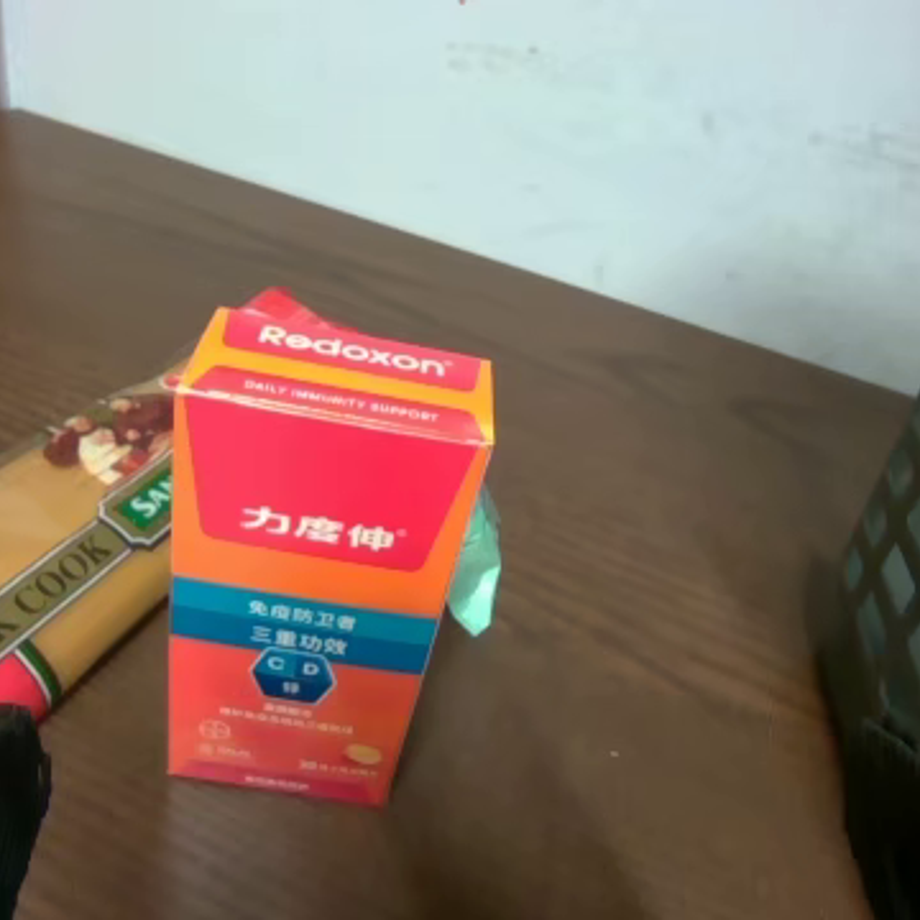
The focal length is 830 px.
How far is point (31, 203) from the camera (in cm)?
54.8
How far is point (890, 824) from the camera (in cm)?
8.6
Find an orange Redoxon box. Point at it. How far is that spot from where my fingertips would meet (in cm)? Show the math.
Where the fingertips would meet: pixel (436, 755), depth ≈ 9.5 cm
Orange Redoxon box: pixel (333, 433), depth ≈ 17.7 cm
Forward = object depth − fingertip depth = 17.7 − 9.5 = 8.2 cm
Right of the fingertips ≈ -2.3 cm
Down from the fingertips ≈ -4.0 cm
Distance = √(forward² + right² + down²) = √(8.2² + (-2.3)² + (-4.0)²) = 9.4 cm
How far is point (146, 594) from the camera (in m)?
0.291
